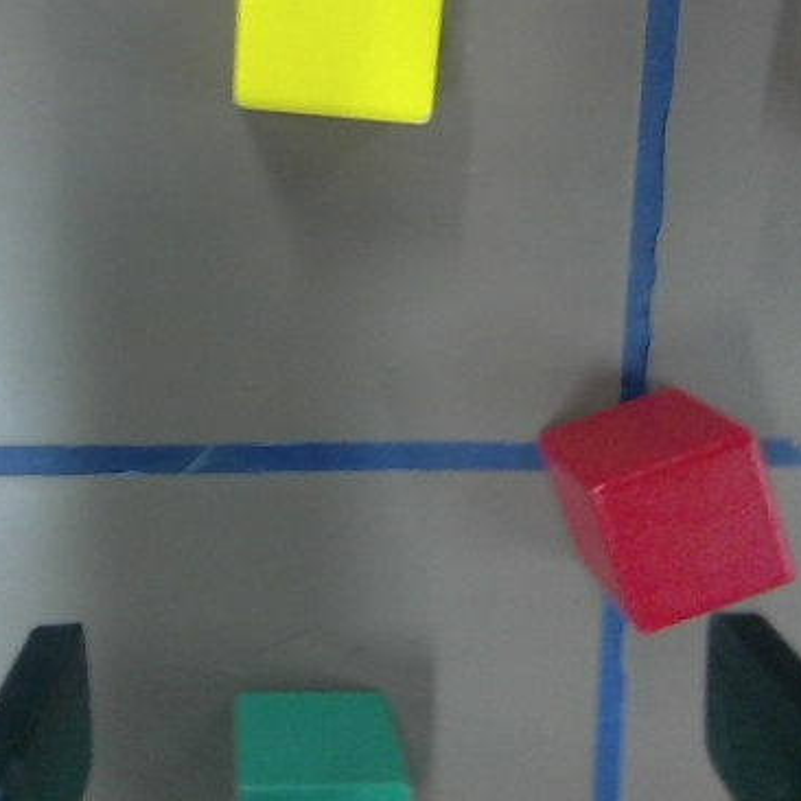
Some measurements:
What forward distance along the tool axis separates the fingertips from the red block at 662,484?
0.118 m forward.
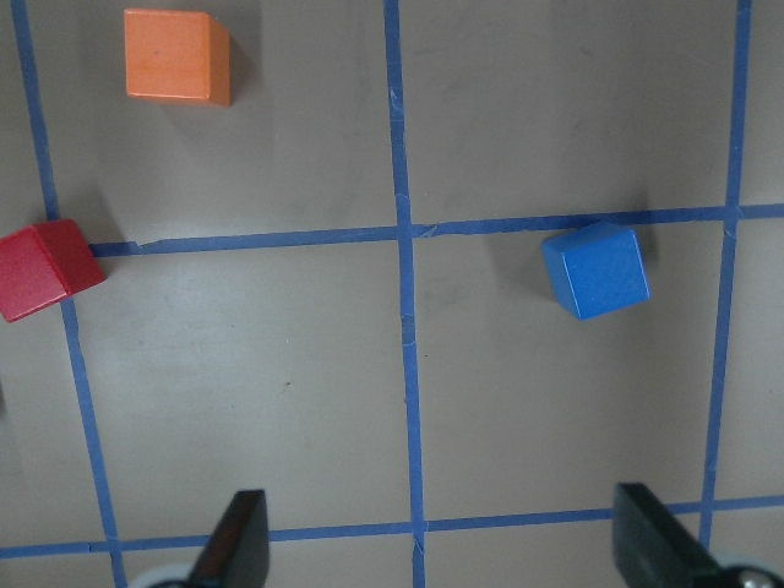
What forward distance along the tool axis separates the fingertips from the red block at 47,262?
0.202 m forward.
